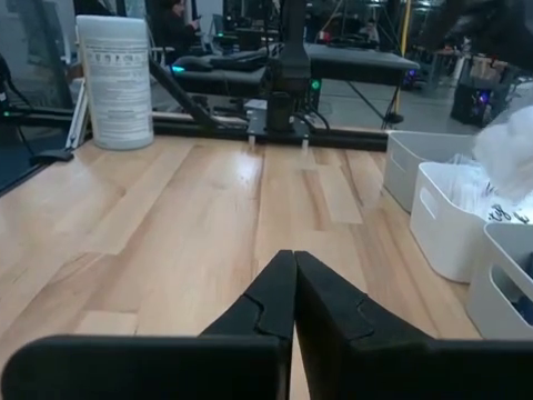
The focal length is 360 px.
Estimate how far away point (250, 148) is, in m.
0.699
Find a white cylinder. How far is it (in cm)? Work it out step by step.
Position in the image: (113, 38)
Opposite edges: (86, 83), (148, 80)
Span in the image = √((148 - 86)² + (83 - 80)²) = 62 px
Actual span ≈ 10.0 cm
Distance from the camera = focal length × actual span / span in the image = 360 × 10.0 / 62 = 58.1 cm
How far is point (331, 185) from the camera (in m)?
0.565
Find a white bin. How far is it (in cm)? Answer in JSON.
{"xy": [446, 228], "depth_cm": 35.3}
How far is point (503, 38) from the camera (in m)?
0.329
